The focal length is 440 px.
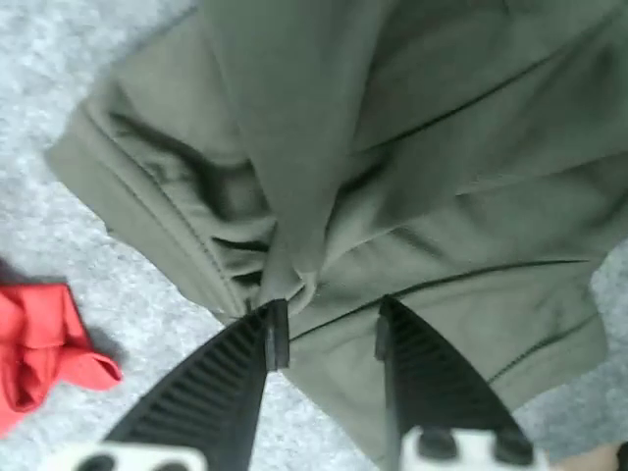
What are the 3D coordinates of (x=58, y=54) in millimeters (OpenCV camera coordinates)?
(-88, -63, 153)

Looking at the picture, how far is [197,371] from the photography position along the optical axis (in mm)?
98

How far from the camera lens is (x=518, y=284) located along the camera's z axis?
17.6cm

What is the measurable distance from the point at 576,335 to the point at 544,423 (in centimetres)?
4.5

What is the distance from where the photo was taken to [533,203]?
16.4 cm

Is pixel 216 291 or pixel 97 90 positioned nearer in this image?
pixel 97 90

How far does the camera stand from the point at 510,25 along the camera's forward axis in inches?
5.68

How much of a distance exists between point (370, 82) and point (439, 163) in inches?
1.44

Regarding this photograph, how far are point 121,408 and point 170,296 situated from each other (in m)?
0.067

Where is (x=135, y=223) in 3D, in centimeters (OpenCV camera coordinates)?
(-6.6, -0.5, 16.5)

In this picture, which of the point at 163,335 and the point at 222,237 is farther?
the point at 163,335

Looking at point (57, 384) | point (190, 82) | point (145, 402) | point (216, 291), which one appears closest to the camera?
point (145, 402)

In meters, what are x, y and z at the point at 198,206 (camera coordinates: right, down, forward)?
(-0.041, -0.011, 0.160)

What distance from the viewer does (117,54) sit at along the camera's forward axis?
15.2cm

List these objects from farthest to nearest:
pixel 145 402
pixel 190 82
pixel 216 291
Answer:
pixel 216 291 > pixel 190 82 > pixel 145 402

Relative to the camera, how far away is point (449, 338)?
185 mm

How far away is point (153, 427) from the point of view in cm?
8.2

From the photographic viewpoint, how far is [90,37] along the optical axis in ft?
0.495

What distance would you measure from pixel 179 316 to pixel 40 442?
4.17 inches

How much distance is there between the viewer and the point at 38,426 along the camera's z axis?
0.700 ft

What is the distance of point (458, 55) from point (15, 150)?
0.535 ft

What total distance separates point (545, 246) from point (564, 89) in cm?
5.7

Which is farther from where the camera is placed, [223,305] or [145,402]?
[223,305]
